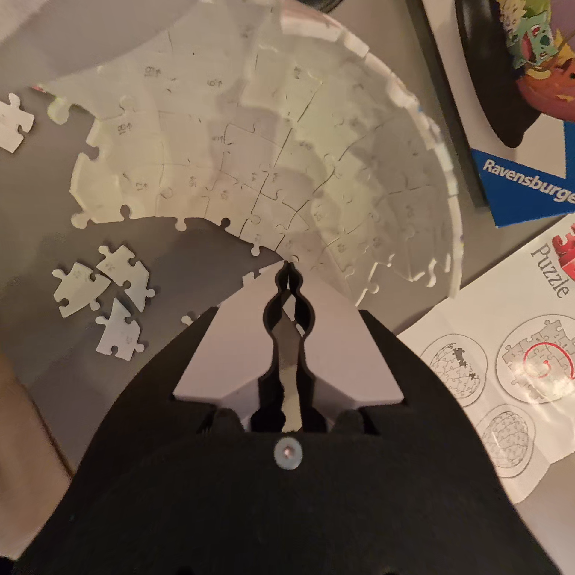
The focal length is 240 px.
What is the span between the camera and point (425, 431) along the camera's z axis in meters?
0.057

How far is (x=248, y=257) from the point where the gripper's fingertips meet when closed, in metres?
0.027

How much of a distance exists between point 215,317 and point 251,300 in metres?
0.017

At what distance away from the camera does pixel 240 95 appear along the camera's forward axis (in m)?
0.091

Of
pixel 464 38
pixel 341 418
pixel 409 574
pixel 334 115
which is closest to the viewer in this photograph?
pixel 409 574

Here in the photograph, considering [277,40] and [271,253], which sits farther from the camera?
[271,253]

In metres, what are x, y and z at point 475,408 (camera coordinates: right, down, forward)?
(0.131, 0.085, 0.169)

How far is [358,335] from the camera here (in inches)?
3.29

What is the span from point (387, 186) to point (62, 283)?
0.665 feet

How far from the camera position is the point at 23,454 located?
0.637ft

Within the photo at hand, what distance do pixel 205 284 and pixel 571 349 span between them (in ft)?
0.819

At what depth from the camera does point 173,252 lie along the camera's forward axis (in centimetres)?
15.8

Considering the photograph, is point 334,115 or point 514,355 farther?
point 514,355

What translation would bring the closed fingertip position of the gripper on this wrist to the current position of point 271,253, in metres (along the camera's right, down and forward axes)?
(-0.011, -0.008, 0.005)

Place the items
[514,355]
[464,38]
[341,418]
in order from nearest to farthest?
[341,418] → [464,38] → [514,355]

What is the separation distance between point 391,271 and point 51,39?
0.162m

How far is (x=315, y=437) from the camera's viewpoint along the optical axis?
0.052 meters

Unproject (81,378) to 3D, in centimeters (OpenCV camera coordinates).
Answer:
(-14.6, 6.5, 17.1)

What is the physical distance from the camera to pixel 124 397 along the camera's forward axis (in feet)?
0.209

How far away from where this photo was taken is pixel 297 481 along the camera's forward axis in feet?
0.150

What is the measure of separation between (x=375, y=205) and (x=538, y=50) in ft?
0.282

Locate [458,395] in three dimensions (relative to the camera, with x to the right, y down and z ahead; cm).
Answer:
(11.9, 7.5, 16.7)

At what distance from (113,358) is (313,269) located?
0.498 feet

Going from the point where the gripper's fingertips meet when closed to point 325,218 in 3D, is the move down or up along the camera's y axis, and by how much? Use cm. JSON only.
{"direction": "up", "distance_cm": 2.4}

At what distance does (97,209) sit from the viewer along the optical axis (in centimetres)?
9.9

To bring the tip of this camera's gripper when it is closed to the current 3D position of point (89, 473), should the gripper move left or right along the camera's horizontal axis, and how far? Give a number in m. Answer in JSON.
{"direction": "left", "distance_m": 0.041}

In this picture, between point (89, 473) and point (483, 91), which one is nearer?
point (89, 473)
